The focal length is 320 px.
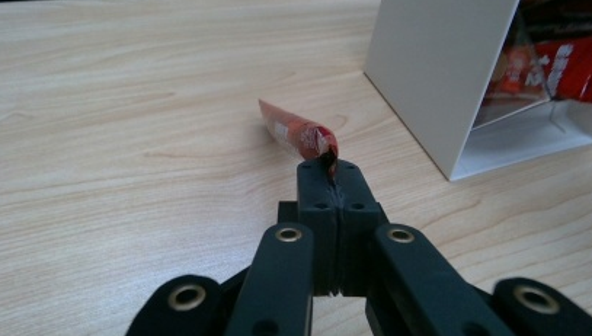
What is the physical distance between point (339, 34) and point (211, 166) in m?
0.202

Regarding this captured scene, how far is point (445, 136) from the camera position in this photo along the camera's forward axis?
199mm

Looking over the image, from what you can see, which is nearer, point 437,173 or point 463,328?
point 463,328

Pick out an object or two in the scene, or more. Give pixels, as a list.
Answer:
- sachet [296, 131]

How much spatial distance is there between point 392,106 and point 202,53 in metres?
0.168

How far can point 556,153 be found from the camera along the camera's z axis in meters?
0.230

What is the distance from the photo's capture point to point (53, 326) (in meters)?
0.136

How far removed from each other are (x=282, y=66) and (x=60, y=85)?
17.3 cm

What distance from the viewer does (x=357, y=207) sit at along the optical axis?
8.5 centimetres

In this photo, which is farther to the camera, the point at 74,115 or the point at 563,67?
the point at 74,115

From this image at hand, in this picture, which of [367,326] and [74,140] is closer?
[367,326]

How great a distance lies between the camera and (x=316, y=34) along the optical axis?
0.312m

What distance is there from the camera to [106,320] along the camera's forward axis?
13.9 cm

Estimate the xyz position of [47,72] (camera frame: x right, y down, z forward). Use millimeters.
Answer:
(-195, -75, 244)

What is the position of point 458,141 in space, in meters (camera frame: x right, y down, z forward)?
(0.098, -0.016, 0.190)

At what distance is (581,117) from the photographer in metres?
0.243

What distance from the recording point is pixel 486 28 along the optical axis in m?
0.157

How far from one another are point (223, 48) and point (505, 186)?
247 mm
